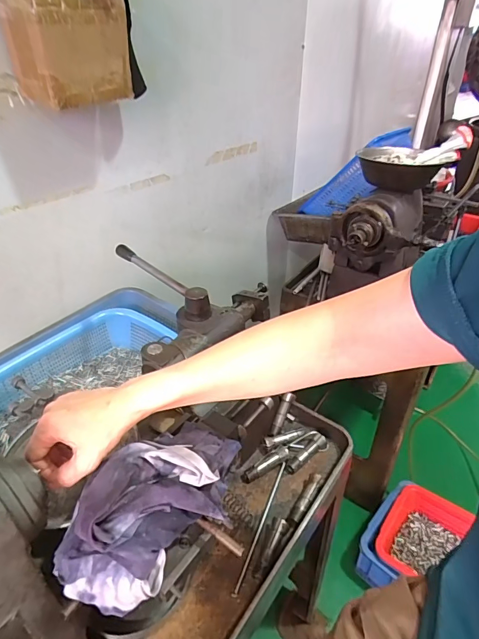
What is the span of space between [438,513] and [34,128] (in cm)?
132.1

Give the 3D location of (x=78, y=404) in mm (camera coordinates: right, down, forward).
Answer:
(-150, 79, 356)

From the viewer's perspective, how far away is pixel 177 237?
3.269 ft

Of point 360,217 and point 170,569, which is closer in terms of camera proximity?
point 170,569

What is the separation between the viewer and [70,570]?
0.32 metres

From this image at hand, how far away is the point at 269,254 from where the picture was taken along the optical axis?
4.800 feet

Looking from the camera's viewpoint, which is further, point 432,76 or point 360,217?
point 432,76

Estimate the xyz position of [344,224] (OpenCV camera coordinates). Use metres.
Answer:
(0.220, -0.201, 0.812)

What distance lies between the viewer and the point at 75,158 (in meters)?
0.71

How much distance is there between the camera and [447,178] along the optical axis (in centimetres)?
146.9

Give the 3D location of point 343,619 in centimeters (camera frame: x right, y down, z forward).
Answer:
(8.8, 25.6, 34.7)

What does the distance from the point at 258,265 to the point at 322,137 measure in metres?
0.86

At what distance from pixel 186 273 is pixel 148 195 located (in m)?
0.23

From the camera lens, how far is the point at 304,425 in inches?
27.01

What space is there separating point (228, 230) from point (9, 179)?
612 mm

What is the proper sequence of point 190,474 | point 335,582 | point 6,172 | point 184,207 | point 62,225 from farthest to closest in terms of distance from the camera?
point 335,582, point 184,207, point 62,225, point 6,172, point 190,474

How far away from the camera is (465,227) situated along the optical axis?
1227mm

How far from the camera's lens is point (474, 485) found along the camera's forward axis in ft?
4.33

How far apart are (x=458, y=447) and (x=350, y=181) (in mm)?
937

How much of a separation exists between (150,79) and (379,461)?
3.926 feet

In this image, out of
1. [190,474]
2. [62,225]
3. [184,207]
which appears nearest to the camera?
[190,474]

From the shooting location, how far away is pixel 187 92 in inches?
37.76

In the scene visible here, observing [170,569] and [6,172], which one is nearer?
[170,569]
